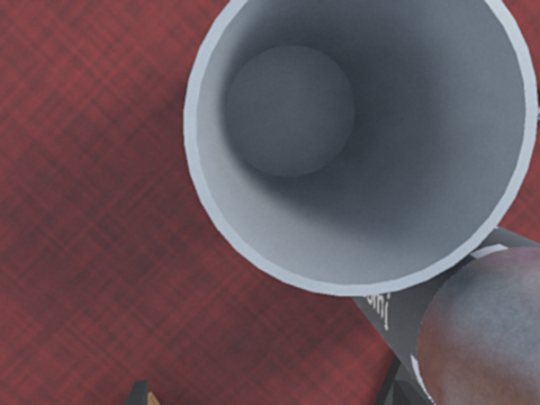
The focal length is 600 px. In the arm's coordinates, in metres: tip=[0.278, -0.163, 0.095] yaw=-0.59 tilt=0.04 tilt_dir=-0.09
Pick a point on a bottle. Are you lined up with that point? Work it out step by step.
Bottle: at (486, 325)
Where the gripper would land: (228, 231)
Error right in the image ≈ 0.055 m
Error up in the image ≈ 0.006 m (measured parallel to the ground, though from here the point appears below the landing spot)
Image right, in the arm's axes = (cos(yaw), sin(yaw)) = (cos(-0.59), sin(-0.59)) = (0.831, -0.556)
Image up, in the arm's axes = (-sin(yaw), cos(yaw)) = (0.556, 0.831)
Move = error right × image right + error up × image up = 0.055 × (0.831, -0.556) + 0.006 × (0.556, 0.831) = (0.049, -0.026) m
Target = tip + move = (0.278, -0.163) + (0.049, -0.026) = (0.327, -0.189) m
Distance to move = √(0.049² + (-0.026)²) = 0.055 m
Lined up (within 0.02 m)? 0.055 ≥ 0.02, so no
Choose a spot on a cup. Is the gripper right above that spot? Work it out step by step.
Cup: at (359, 135)
Where the gripper would land: (228, 231)
Error right in the image ≈ 0.055 m
Error up in the image ≈ 0.044 m
Image right, in the arm's axes = (cos(yaw), sin(yaw)) = (cos(-0.59), sin(-0.59)) = (0.831, -0.556)
Image up, in the arm's axes = (-sin(yaw), cos(yaw)) = (0.556, 0.831)
Move = error right × image right + error up × image up = 0.055 × (0.831, -0.556) + 0.044 × (0.556, 0.831) = (0.070, 0.006) m
Target = tip + move = (0.278, -0.163) + (0.070, 0.006) = (0.348, -0.157) m
Distance to move = √(0.070² + 0.006²) = 0.070 m
Lined up (within 0.02 m)? 0.070 ≥ 0.02, so no
